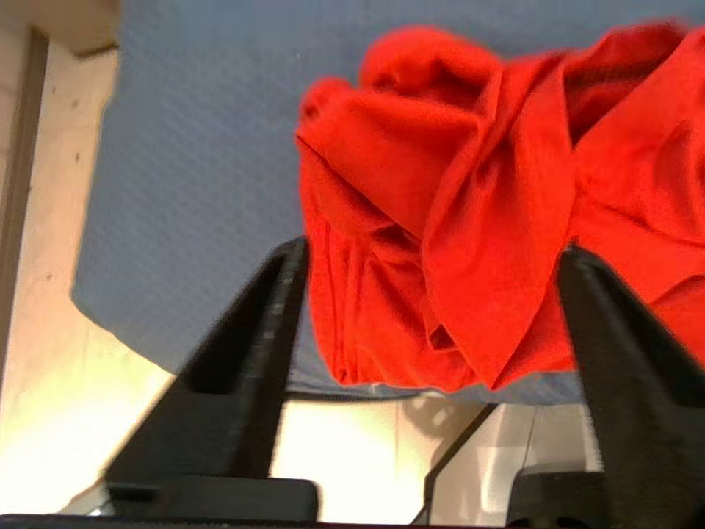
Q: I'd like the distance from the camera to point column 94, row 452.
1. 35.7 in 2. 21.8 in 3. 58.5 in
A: 1
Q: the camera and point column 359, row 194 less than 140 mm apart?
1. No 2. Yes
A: 1
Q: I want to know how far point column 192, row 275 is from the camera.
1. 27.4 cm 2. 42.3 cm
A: 1
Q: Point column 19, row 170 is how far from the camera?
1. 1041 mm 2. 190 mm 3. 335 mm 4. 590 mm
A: 1
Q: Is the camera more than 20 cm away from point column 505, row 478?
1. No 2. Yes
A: 2
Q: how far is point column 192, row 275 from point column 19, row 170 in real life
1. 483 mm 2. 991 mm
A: 2
